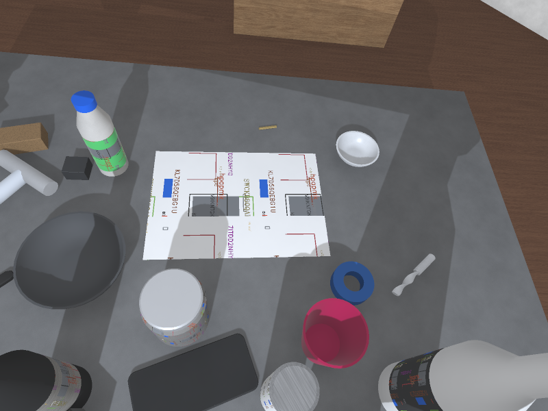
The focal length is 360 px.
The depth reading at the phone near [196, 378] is 48 centimeters.
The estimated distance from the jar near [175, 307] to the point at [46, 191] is 33 centimeters.
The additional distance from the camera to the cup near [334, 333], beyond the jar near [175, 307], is 11 centimeters.
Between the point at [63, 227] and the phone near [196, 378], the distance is 30 centimeters.
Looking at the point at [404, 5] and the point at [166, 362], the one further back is the point at [404, 5].
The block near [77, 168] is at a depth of 60 centimeters.
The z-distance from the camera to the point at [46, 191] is 58 centimeters.
